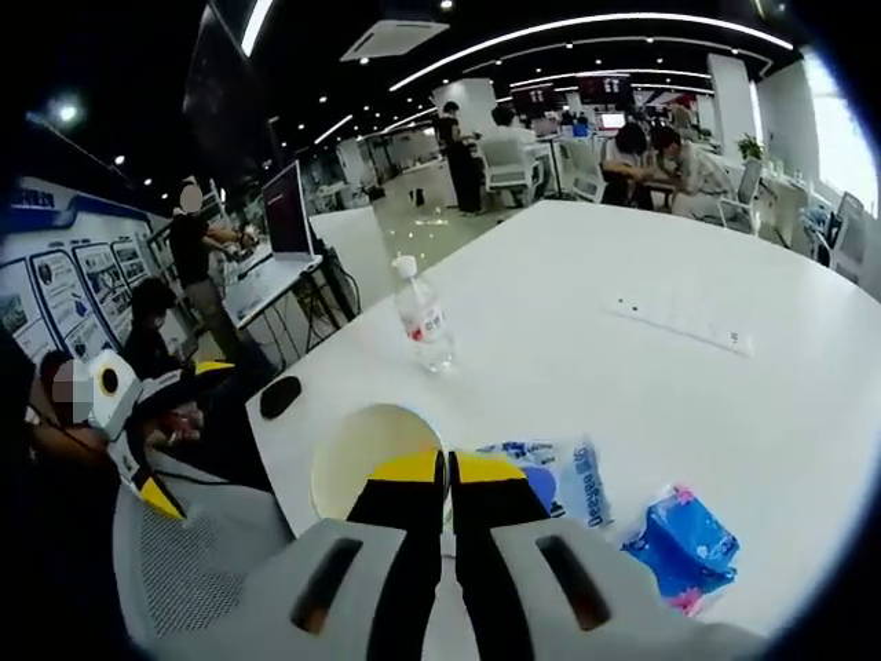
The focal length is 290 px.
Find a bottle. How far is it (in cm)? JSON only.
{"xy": [423, 320], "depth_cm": 39.2}
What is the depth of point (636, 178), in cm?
169.5
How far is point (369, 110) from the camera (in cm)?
447.8
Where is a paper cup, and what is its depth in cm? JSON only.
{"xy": [377, 434], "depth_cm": 14.0}
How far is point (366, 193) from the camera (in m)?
5.113
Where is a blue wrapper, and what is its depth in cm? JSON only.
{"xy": [560, 471], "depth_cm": 26.0}
